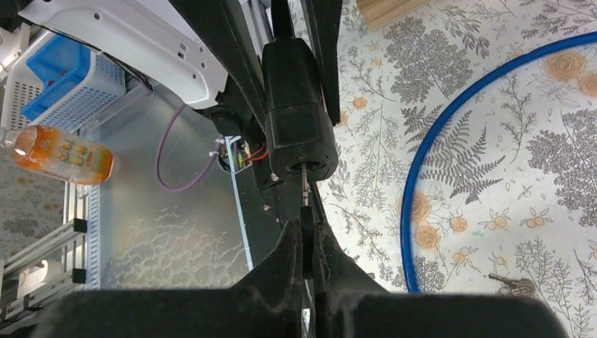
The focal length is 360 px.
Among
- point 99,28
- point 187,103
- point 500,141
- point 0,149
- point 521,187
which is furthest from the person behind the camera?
point 0,149

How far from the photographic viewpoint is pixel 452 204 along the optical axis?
1.354 feet

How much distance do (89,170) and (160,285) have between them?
0.971ft

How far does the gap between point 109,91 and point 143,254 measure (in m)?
0.389

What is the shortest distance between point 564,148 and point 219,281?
19.02 inches

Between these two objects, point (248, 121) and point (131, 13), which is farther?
point (248, 121)

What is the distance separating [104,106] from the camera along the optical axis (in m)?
0.839

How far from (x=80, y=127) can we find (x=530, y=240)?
37.18 inches

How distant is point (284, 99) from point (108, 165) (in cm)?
72.8

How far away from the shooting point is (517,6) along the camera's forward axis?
0.450m

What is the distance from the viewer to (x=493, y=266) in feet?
1.217

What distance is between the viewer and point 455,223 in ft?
1.327

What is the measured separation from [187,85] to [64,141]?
0.403m

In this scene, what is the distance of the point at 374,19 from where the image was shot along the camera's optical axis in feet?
1.734

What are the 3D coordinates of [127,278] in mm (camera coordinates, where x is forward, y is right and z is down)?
(639, -306, 196)

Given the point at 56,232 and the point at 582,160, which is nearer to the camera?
the point at 582,160

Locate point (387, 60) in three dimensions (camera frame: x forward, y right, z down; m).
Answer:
(0.520, 0.131, -0.158)

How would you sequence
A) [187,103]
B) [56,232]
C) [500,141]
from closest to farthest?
1. [500,141]
2. [187,103]
3. [56,232]

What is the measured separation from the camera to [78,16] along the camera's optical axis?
1.089 ft

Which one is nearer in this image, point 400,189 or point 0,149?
point 400,189

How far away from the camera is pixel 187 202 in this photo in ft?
2.053

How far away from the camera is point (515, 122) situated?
1.337 ft

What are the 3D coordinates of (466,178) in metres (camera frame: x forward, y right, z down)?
(0.414, 0.200, 0.012)
